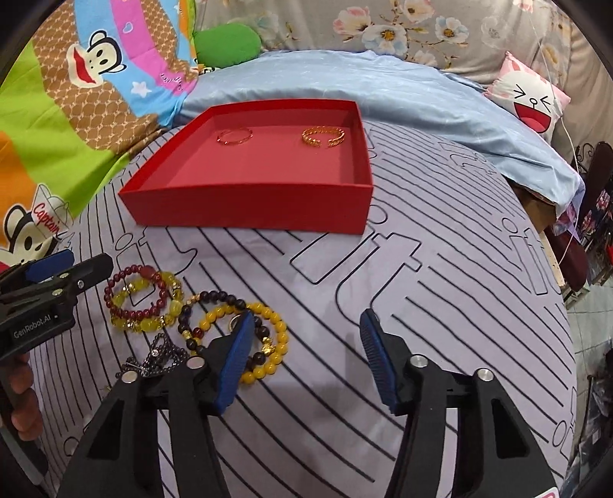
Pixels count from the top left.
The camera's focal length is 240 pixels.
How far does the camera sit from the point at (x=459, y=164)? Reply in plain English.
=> The point at (x=459, y=164) appears at a camera distance of 277mm.
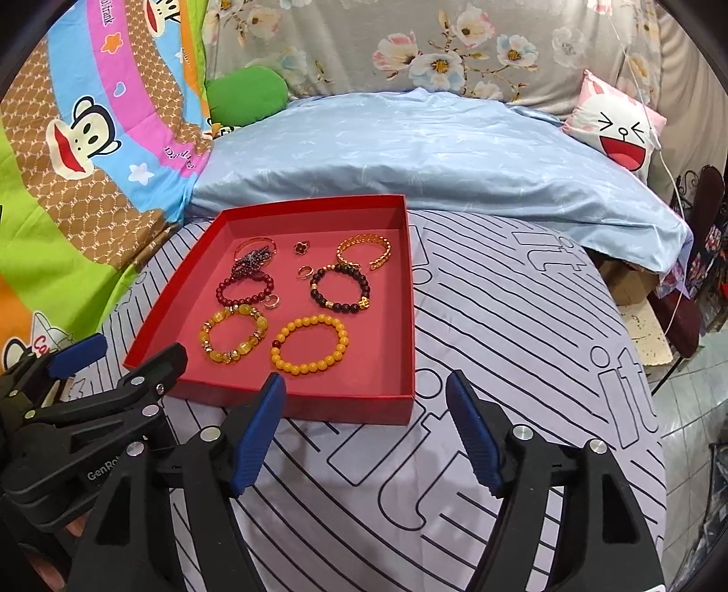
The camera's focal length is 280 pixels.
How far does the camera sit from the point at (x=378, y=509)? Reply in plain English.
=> The point at (x=378, y=509) appears at a camera distance of 147mm.
